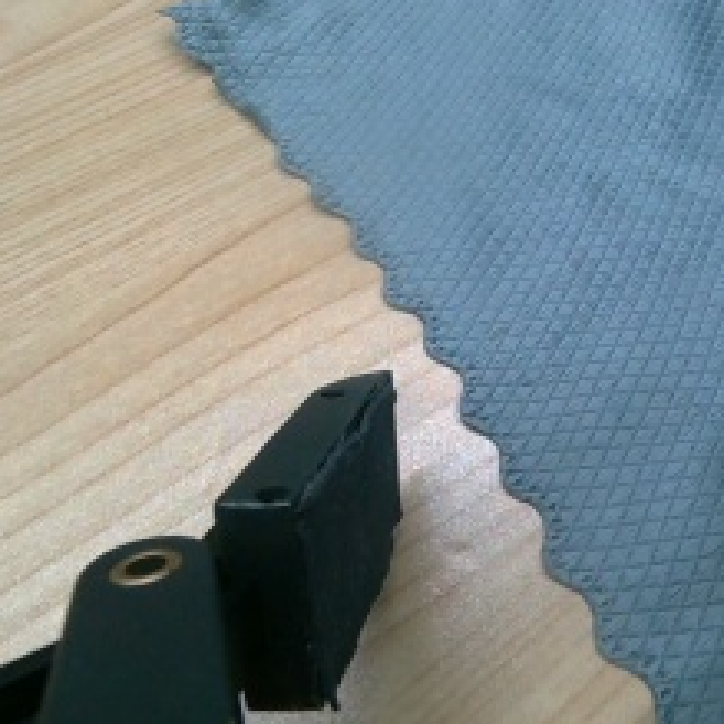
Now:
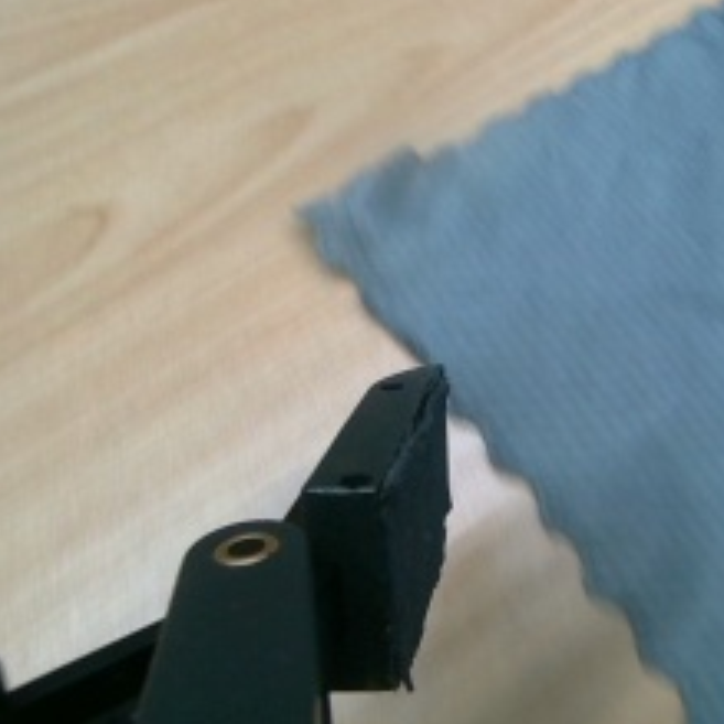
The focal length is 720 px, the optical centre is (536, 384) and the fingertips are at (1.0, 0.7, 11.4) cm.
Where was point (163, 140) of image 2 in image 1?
out of view
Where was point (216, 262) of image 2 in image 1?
[87, 61]
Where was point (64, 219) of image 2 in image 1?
out of view
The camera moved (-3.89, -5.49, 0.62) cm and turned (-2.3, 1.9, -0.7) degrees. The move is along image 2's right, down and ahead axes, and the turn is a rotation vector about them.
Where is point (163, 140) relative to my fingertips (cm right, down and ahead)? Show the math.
Match in image 1: out of view, so can't triangulate
Estimated depth: about 16.3 cm
Right of the camera = (x - centre x) * depth / focal length = (163 - 536) * 16.3 / 720 = -8.4 cm
Down from the camera = (y - centre y) * depth / focal length = (140 - 384) * 16.3 / 720 = -5.5 cm
From the fingertips = (right, down, depth) - fingertips = (-8.4, -5.5, 16.3) - (1.0, 0.7, 11.4) = (-9.4, -6.2, 4.9) cm
Between the fingers? no
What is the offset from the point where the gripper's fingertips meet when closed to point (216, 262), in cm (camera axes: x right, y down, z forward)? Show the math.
Match in image 1: (87, 61)
Lens distortion: small
With the camera's turn undone = (87, 61) rotated by (2.3, -1.9, 0.7) degrees = (48, 12)
Disparity in y = 12 - 262 = -250 px
Pixels from centre = 12 - 384 = -372 px
Depth = (focal length * move down - pixels from centre * move ahead) / disparity = (720 * (-5.49) - (-372) * 0.62) / (-250) = (-3952.8 - (-230.64)) / (-250) = -3722.16 / (-250) = 14.9 cm
Right of the camera = (x - centre x) * depth / focal length = (216 - 536) * 14.9 / 720 = -6.6 cm
Down from the camera = (y - centre y) * depth / focal length = (262 - 384) * 14.9 / 720 = -2.5 cm
From the fingertips = (right, down, depth) - fingertips = (-6.6, -2.5, 14.9) - (1.0, 0.7, 11.4) = (-7.6, -3.2, 3.5) cm
Between the fingers? no
